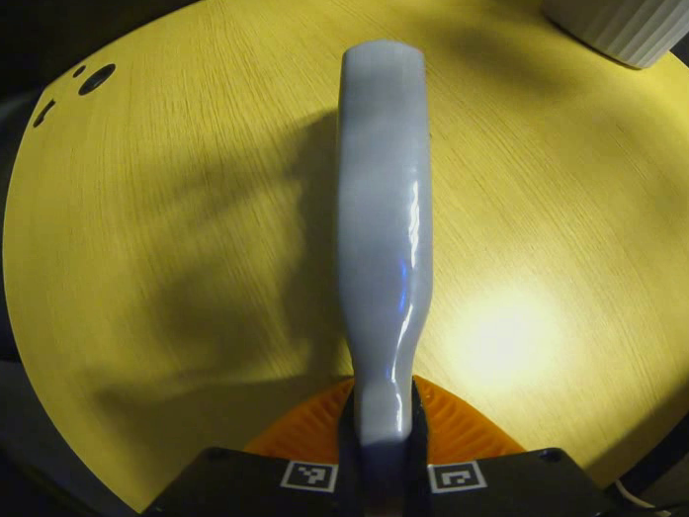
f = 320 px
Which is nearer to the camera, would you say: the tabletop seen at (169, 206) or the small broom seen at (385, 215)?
the small broom
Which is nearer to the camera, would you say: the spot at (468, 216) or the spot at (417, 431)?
the spot at (417, 431)
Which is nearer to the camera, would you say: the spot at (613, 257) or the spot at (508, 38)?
the spot at (613, 257)
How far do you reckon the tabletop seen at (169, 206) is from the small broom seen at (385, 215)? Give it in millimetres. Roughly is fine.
146 millimetres
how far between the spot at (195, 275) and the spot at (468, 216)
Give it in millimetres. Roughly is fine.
158 millimetres
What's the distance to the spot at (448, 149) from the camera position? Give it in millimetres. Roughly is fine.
169 millimetres
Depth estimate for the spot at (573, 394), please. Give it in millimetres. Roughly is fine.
143 millimetres
